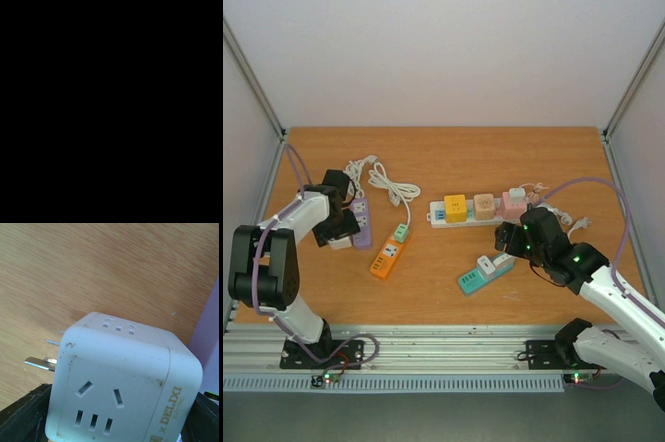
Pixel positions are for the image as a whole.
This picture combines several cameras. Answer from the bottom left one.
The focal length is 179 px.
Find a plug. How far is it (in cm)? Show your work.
Pixel: (120, 387)
Endpoints: (54, 373), (195, 397)
Size in pixels = √((195 − 54)² + (397 − 373)²) = 143 px
Physical size ≈ 5.7 cm
Distance = focal length × physical size / size in pixels = 179 × 5.7 / 143 = 7.1 cm
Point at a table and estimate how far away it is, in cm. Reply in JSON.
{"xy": [61, 277], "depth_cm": 11.7}
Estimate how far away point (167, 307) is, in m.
0.116
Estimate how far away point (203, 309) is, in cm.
11.4
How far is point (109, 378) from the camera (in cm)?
6.9
